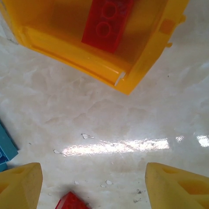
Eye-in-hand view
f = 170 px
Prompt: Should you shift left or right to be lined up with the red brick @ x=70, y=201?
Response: Easy: left.

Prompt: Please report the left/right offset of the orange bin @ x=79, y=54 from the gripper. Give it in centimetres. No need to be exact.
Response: 1 cm to the left.

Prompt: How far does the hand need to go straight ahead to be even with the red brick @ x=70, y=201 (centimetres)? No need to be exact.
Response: 9 cm or so.

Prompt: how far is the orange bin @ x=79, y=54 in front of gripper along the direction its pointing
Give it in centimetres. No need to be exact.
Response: That'd be 8 cm.

